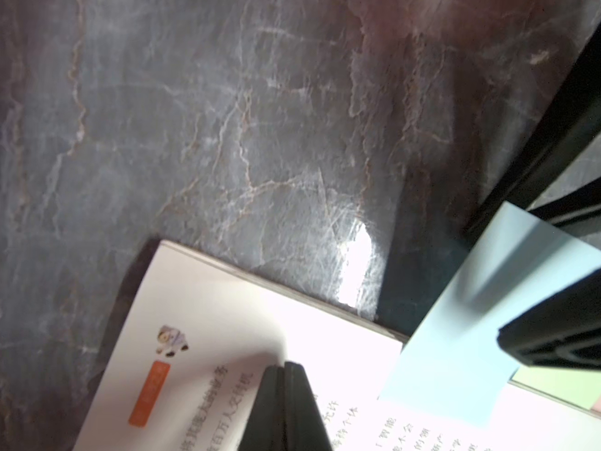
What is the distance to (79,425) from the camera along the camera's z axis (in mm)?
96

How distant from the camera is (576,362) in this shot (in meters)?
0.098

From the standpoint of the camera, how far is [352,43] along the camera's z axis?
10.0cm

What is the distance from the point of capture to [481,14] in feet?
0.368

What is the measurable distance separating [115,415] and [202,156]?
0.262ft

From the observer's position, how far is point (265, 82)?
0.311 feet

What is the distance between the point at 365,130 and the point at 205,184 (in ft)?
0.187

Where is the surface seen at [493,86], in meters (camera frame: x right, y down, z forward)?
(0.073, -0.050, 0.118)

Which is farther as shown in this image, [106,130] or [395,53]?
[395,53]

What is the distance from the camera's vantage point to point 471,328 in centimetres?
12.0

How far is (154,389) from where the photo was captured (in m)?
0.098

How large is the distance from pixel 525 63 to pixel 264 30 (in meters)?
0.103

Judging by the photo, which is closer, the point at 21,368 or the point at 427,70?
the point at 21,368

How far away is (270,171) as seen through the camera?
100 mm

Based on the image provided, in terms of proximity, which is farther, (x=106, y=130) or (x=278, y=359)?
(x=278, y=359)

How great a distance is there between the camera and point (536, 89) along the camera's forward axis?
12.4 centimetres

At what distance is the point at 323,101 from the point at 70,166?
0.258 feet

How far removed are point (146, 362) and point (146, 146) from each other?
62 mm

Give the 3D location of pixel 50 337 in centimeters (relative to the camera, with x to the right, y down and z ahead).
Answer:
(-7.4, 3.1, 8.9)

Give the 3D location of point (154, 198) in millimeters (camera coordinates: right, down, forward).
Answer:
(-45, -8, 91)

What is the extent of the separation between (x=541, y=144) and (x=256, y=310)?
0.106 metres
